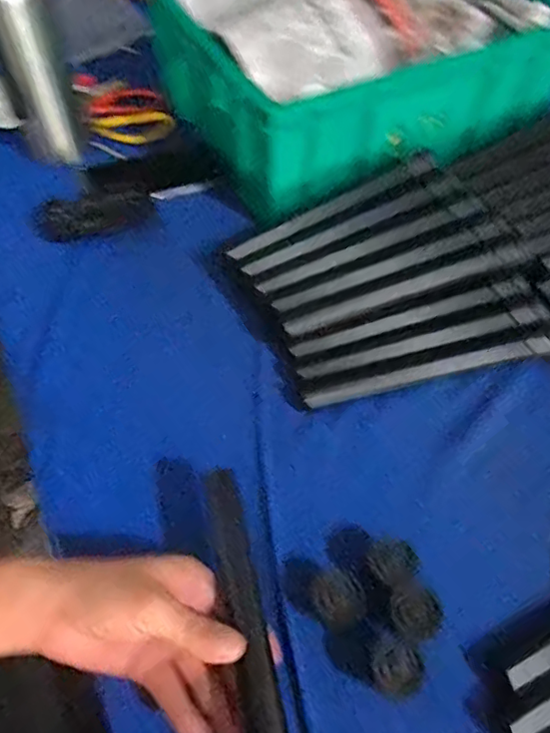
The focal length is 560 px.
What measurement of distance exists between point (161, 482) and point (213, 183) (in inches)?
14.13

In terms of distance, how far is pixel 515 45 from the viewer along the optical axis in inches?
22.98

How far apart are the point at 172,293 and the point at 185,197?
0.145 meters

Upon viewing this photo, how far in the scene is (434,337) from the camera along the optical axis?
0.523 m

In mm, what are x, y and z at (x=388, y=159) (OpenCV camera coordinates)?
(120, -218, 593)

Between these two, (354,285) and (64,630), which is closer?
(64,630)

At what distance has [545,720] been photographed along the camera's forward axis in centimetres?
34.9

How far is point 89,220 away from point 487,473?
1.537 feet

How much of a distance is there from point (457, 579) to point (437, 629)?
1.80 inches

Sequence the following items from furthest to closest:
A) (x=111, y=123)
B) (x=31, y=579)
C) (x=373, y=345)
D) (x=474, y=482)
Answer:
(x=111, y=123) → (x=373, y=345) → (x=474, y=482) → (x=31, y=579)

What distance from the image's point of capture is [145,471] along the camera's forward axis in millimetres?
449

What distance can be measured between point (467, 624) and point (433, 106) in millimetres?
498

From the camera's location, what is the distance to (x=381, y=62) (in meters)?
0.576

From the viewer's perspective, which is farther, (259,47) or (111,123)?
(111,123)

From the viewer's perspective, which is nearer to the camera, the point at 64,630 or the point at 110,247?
the point at 64,630

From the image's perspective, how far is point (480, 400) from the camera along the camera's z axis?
0.492 metres

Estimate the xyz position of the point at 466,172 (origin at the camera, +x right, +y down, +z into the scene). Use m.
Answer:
(0.207, -0.210, 0.609)

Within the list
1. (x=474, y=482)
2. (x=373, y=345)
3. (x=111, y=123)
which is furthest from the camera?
(x=111, y=123)

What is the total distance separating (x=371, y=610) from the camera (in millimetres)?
374

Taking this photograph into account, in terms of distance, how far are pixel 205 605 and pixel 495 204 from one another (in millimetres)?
477

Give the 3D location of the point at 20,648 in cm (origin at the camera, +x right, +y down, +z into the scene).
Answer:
(-15.3, 17.0, 33.9)

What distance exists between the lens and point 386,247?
55.0 cm

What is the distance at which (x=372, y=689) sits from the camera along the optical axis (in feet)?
1.164
